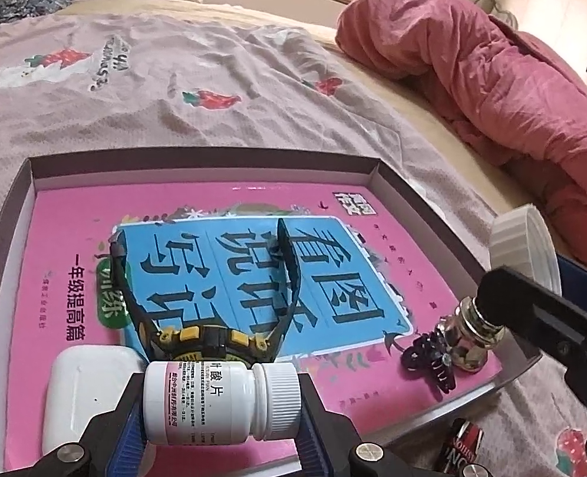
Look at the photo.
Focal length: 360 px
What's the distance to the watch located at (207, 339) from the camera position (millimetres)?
Close to 122 mm.
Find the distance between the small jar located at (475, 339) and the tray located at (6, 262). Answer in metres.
Just about 0.271 m.
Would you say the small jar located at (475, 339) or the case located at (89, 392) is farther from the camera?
Probably the small jar.
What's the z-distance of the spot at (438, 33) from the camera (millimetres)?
Its depth is about 691 mm.
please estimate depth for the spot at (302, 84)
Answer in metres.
0.578 m or so.
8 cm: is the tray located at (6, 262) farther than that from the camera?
Yes
